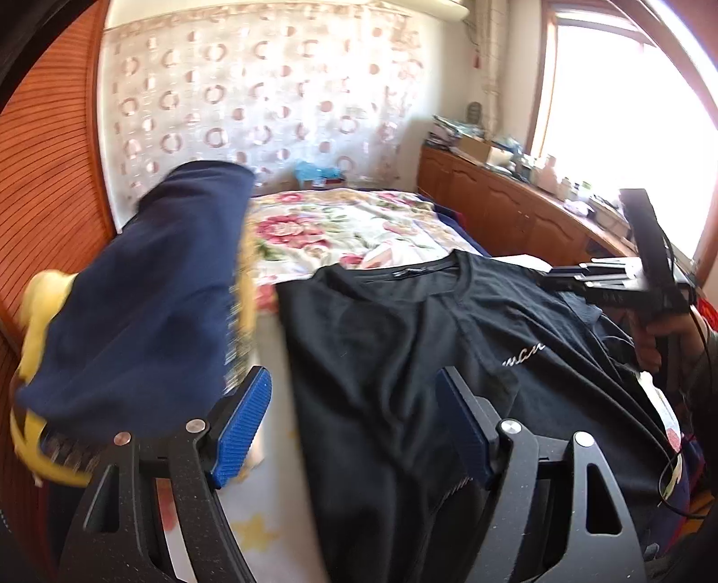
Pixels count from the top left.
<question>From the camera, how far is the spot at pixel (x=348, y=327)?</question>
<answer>The camera is separated from the spot at pixel (x=348, y=327) by 10.5 in.</answer>
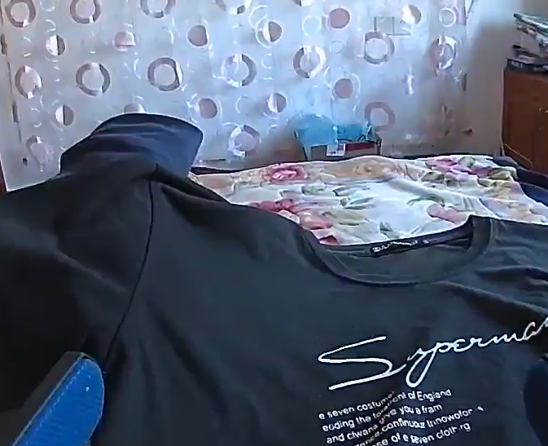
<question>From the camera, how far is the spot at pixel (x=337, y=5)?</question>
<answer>The camera is separated from the spot at pixel (x=337, y=5) by 78.7 in.</answer>
